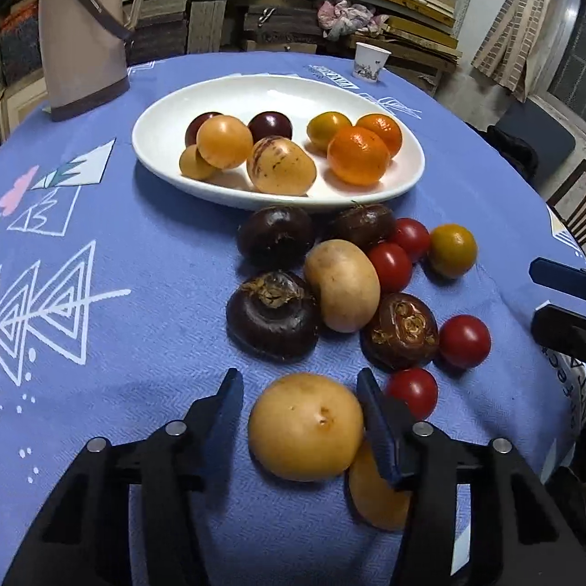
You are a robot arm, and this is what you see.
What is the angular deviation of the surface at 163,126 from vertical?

Approx. 46°.

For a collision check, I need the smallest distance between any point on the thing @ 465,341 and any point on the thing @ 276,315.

Approx. 0.07 m.

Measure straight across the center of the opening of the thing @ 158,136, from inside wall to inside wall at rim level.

Approx. 0.25 m.

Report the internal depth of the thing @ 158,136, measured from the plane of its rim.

Approx. 0.03 m.

